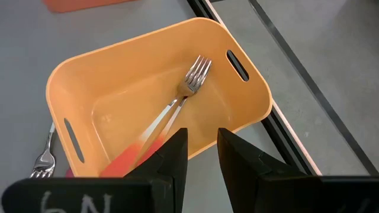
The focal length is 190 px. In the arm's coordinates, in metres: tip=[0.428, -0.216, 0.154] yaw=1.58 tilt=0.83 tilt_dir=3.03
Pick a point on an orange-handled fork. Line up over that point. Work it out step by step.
Orange-handled fork: pixel (193, 80)
Where the gripper would land: (181, 171)
Offset right in the image: about 0.012 m
Offset up in the image: about 0.120 m
Image right, in the arm's axes = (cos(yaw), sin(yaw)) = (cos(1.58), sin(1.58)) = (-0.009, 1.000)
Image up, in the arm's axes = (-sin(yaw), cos(yaw)) = (-1.000, -0.009)
Move = offset right * image right + offset up * image up = 0.012 * (-0.009, 1.000) + 0.120 * (-1.000, -0.009) = (-0.120, 0.011) m
Goal = tip + move = (0.428, -0.216) + (-0.120, 0.011) = (0.308, -0.205) m
Distance to move = sqrt((-0.120)^2 + 0.011^2) = 0.121 m
Lined up already (within 0.02 m)? 0.121 >= 0.02, so no
